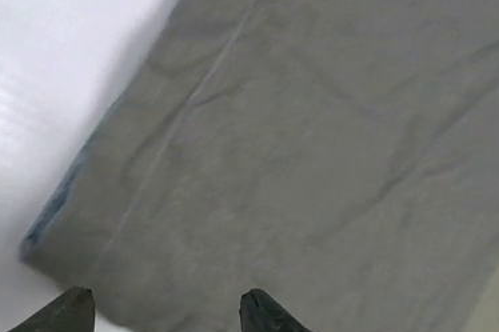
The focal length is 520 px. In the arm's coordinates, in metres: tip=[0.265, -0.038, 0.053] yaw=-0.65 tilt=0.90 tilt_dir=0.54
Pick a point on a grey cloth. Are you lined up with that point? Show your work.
Grey cloth: pixel (331, 132)
Spot straight below the gripper: (123, 277)
Gap right in the image ≈ 0.090 m
Gap up in the image ≈ 0.055 m
Image right, in the arm's axes = (cos(yaw), sin(yaw)) = (cos(-0.65), sin(-0.65)) = (0.796, -0.605)
Image up, in the arm's axes = (-sin(yaw), cos(yaw)) = (0.605, 0.796)
Move = gap right × image right + gap up × image up = 0.090 × (0.796, -0.605) + 0.055 × (0.605, 0.796) = (0.105, -0.011) m
Target = tip + move = (0.265, -0.038) + (0.105, -0.011) = (0.370, -0.049) m
Length of the move = √(0.105² + (-0.011)²) = 0.106 m
Lined up (within 0.02 m)? 0.106 ≥ 0.02, so no
